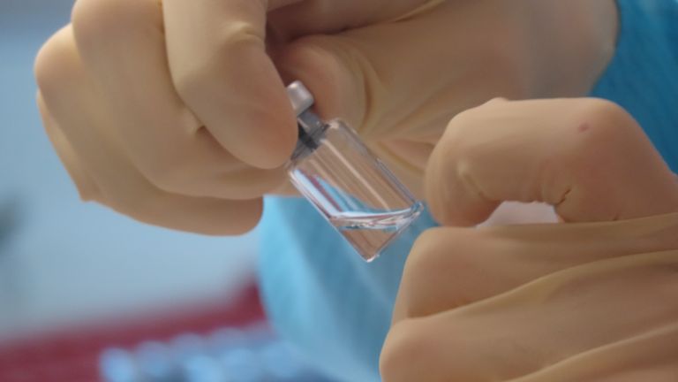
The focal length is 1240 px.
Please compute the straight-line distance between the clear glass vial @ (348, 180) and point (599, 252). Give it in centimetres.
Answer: 5.7 cm
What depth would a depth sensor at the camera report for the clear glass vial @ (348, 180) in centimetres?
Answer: 23.6 cm
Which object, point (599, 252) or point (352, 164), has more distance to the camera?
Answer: point (352, 164)
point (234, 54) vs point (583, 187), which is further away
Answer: point (234, 54)
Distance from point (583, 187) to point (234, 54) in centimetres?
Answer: 7.0 cm
